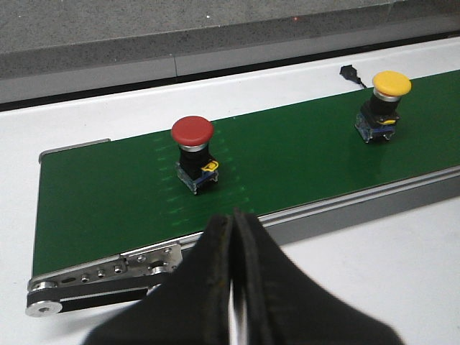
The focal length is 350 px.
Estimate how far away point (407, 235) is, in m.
0.401
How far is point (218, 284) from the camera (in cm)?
7.5
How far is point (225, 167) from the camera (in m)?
0.384
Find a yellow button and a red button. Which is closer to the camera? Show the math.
Yellow button: at (392, 83), depth ≈ 35.5 cm
Red button: at (192, 131), depth ≈ 30.9 cm
Comparison: 30.9 < 35.5
Closer: red button
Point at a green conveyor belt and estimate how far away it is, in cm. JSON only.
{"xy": [112, 198], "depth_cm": 35.7}
